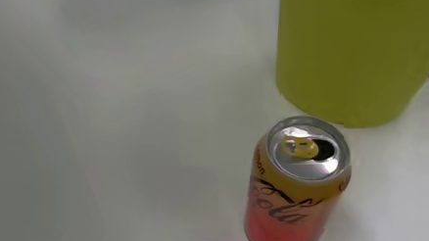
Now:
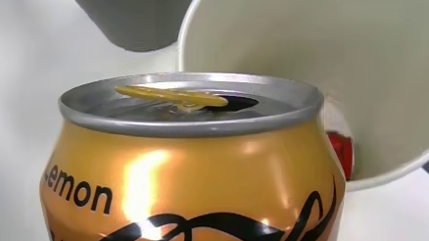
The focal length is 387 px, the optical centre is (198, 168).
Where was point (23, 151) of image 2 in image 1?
[71, 28]
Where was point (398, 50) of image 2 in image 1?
out of view
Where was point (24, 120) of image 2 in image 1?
[83, 9]
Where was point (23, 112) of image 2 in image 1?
[83, 4]
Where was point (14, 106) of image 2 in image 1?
out of view
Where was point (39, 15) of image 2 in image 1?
out of view
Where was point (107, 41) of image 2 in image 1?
out of view
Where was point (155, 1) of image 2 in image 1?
out of view
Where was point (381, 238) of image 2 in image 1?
out of view
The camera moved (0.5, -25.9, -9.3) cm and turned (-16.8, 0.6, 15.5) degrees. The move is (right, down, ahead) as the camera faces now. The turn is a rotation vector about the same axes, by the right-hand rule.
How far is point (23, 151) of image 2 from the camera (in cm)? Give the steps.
In image 1: (71, 28)
Lens distortion: small
Corrected for the turn = (71, 28) rotated by (16.8, -0.6, -15.5) degrees = (-8, -70)
Parallax in y = -70 - 151 = -221 px
Pixels from centre = -70 - 168 = -238 px
Depth = (focal length * move down - pixels from centre * move ahead) / parallax = (387 * (-25.9) - (-238) * (-9.3)) / (-221) = (-10023.3 - 2213.4) / (-221) = -12236.7 / (-221) = 55.4 cm
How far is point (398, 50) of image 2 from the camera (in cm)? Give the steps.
In image 1: out of view, so can't triangulate
Depth: about 33.7 cm
